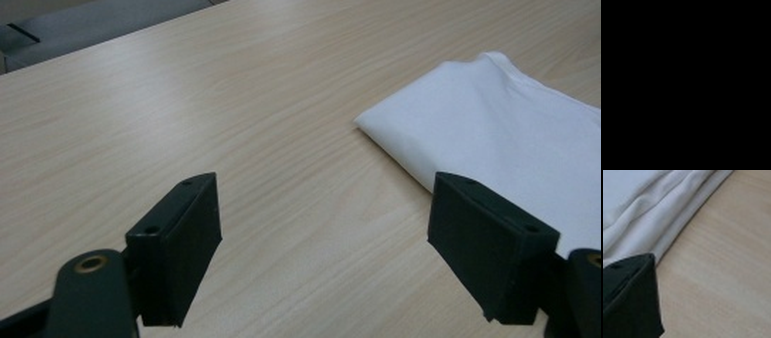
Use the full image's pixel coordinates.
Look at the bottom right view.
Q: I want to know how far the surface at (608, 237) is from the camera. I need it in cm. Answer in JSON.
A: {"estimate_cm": 20.5}
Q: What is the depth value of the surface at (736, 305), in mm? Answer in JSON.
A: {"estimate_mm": 184}
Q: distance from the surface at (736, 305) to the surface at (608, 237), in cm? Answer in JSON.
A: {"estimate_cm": 7.7}
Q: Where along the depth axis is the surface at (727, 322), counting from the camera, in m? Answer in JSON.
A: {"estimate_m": 0.180}
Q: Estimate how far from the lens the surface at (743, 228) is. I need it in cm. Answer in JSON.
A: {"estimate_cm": 21.3}
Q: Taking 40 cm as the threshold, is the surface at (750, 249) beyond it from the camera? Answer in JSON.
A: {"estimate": false}
